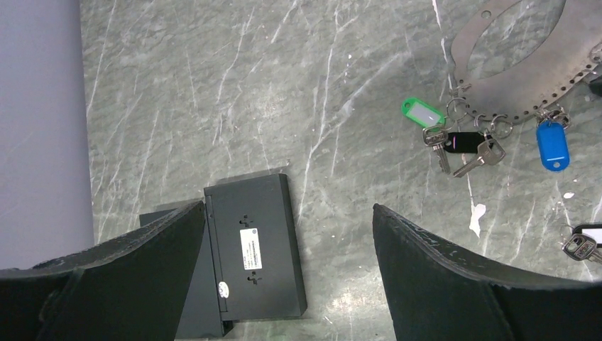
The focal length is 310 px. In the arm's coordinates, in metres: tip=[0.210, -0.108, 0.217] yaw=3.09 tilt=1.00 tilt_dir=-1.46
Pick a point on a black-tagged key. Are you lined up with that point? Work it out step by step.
Black-tagged key: at (463, 142)
Spot straight below the gripper: (337, 204)
Error right in the picture: about 0.132 m
Error up in the picture: about 0.066 m
Picture right, in the arm's axes = (cos(yaw), sin(yaw)) = (cos(3.09), sin(3.09)) = (-0.999, 0.052)
Picture up, in the arm's axes = (-sin(yaw), cos(yaw)) = (-0.052, -0.999)
Move = error right * picture right + error up * picture up = 0.132 * (-0.999, 0.052) + 0.066 * (-0.052, -0.999) = (-0.135, -0.059) m
New position = tip + move = (0.210, -0.108) + (-0.135, -0.059) = (0.075, -0.167) m
Distance to move = sqrt((-0.135)^2 + (-0.059)^2) = 0.147 m
Lined up (within 0.02 m)? 0.147 >= 0.02, so no
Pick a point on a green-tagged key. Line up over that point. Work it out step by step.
Green-tagged key: at (419, 111)
Spot straight below the gripper: (337, 204)
Error right in the picture: about 0.089 m
Error up in the picture: about 0.102 m
Picture right, in the arm's axes = (cos(yaw), sin(yaw)) = (cos(3.09), sin(3.09)) = (-0.999, 0.052)
Picture up, in the arm's axes = (-sin(yaw), cos(yaw)) = (-0.052, -0.999)
Move = error right * picture right + error up * picture up = 0.089 * (-0.999, 0.052) + 0.102 * (-0.052, -0.999) = (-0.094, -0.097) m
New position = tip + move = (0.210, -0.108) + (-0.094, -0.097) = (0.116, -0.205) m
Distance to move = sqrt((-0.094)^2 + (-0.097)^2) = 0.135 m
Lined up before the move (within 0.02 m)? 0.135 >= 0.02, so no
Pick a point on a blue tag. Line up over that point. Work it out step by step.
Blue tag: at (552, 145)
Spot straight below the gripper: (337, 204)
Error right in the picture: about 0.210 m
Error up in the picture: about 0.060 m
Picture right, in the arm's axes = (cos(yaw), sin(yaw)) = (cos(3.09), sin(3.09)) = (-0.999, 0.052)
Picture up, in the arm's axes = (-sin(yaw), cos(yaw)) = (-0.052, -0.999)
Move = error right * picture right + error up * picture up = 0.210 * (-0.999, 0.052) + 0.060 * (-0.052, -0.999) = (-0.213, -0.049) m
New position = tip + move = (0.210, -0.108) + (-0.213, -0.049) = (-0.003, -0.157) m
Distance to move = sqrt((-0.213)^2 + (-0.049)^2) = 0.219 m
Lined up before the move (within 0.02 m)? 0.219 >= 0.02, so no
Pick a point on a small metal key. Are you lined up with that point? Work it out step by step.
Small metal key: at (488, 158)
Spot straight below the gripper: (337, 204)
Error right in the picture: about 0.156 m
Error up in the picture: about 0.049 m
Picture right, in the arm's axes = (cos(yaw), sin(yaw)) = (cos(3.09), sin(3.09)) = (-0.999, 0.052)
Picture up, in the arm's axes = (-sin(yaw), cos(yaw)) = (-0.052, -0.999)
Move = error right * picture right + error up * picture up = 0.156 * (-0.999, 0.052) + 0.049 * (-0.052, -0.999) = (-0.158, -0.041) m
New position = tip + move = (0.210, -0.108) + (-0.158, -0.041) = (0.052, -0.149) m
Distance to move = sqrt((-0.158)^2 + (-0.041)^2) = 0.163 m
Lined up (within 0.02 m)? 0.163 >= 0.02, so no
